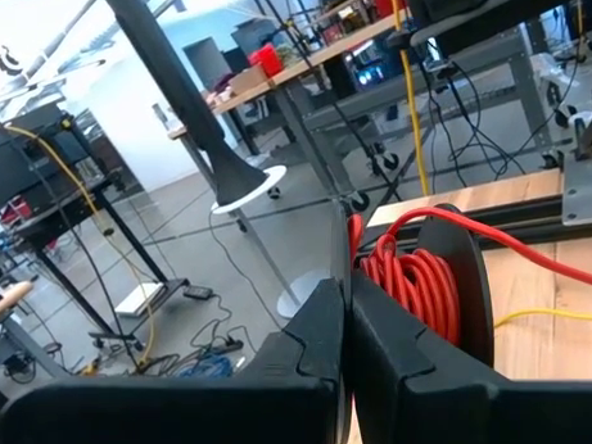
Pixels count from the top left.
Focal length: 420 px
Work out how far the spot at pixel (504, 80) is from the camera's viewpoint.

Maybe 193 cm.

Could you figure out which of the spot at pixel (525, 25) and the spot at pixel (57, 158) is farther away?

The spot at pixel (57, 158) is further away.

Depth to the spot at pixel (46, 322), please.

366 cm from the camera.

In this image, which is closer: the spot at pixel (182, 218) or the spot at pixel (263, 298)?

Going with the spot at pixel (263, 298).

